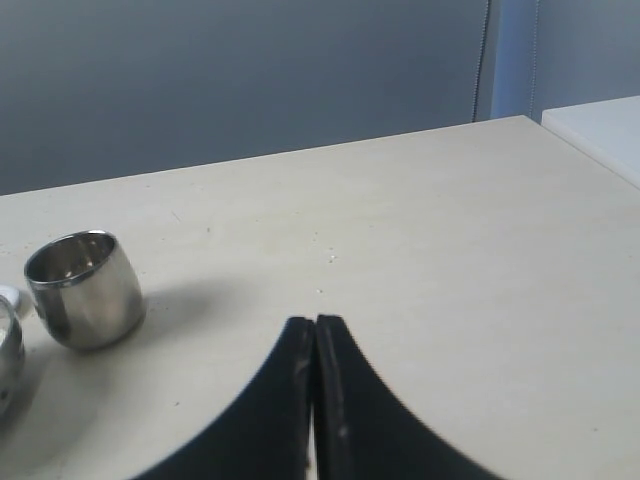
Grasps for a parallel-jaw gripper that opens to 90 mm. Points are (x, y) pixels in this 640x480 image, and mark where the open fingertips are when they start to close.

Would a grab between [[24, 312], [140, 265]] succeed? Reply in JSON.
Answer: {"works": true}

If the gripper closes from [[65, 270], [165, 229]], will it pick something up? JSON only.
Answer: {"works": false, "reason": "finger_hits_object"}

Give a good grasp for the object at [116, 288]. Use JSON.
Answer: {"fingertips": [[21, 312], [141, 261]]}

